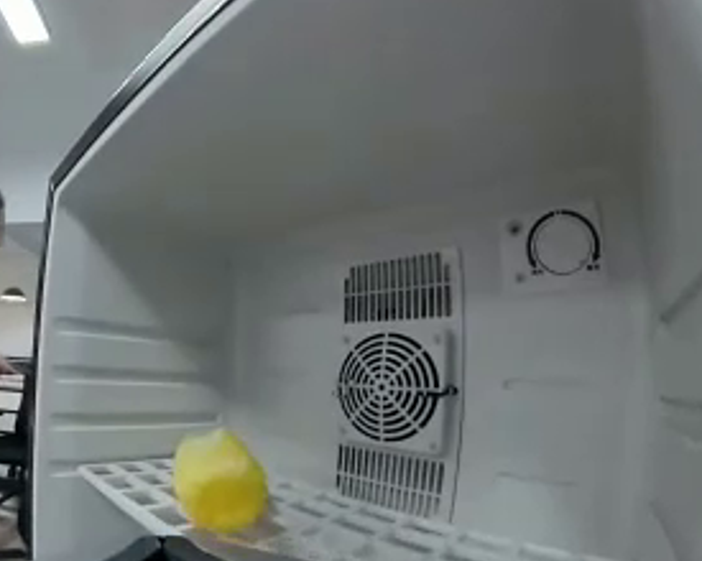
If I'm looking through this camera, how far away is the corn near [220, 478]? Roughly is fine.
17cm.
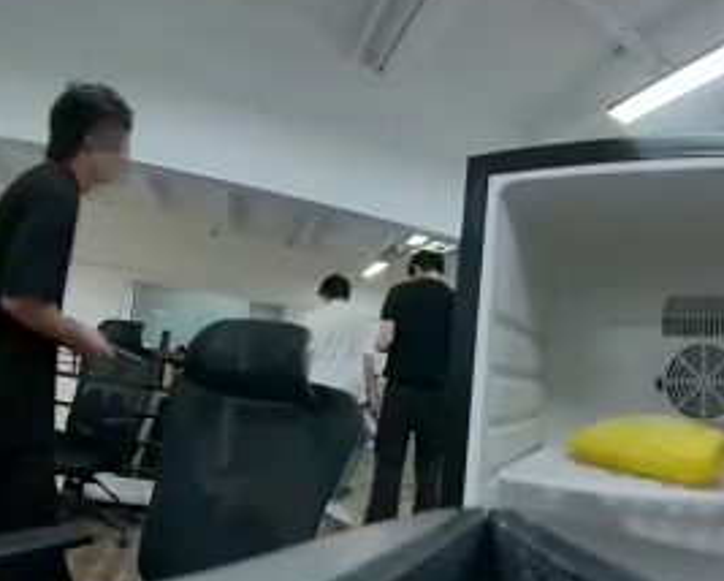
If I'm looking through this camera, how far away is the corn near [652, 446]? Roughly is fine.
25cm.
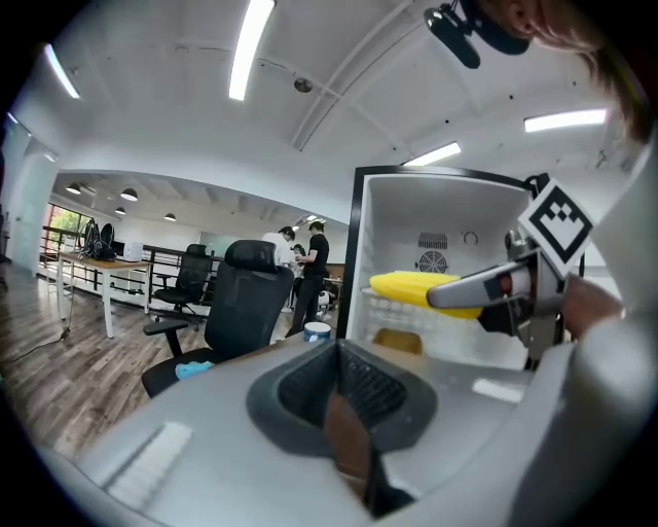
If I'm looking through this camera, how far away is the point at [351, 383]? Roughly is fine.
9cm.
